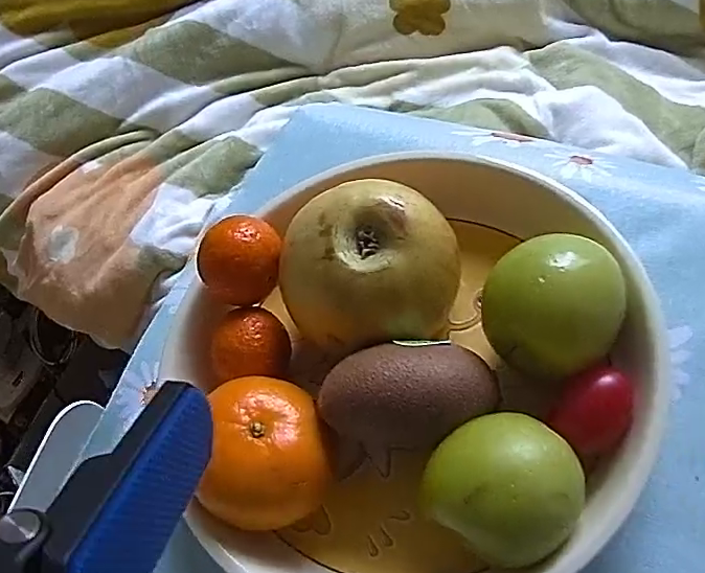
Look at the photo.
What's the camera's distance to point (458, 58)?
61.9 cm
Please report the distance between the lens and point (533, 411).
23.0 cm
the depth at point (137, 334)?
64.6 cm
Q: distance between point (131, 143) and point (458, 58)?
38.0 cm
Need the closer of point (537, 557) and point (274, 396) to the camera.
point (537, 557)
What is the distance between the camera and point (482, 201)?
27.9 cm
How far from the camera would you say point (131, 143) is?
69.9 cm
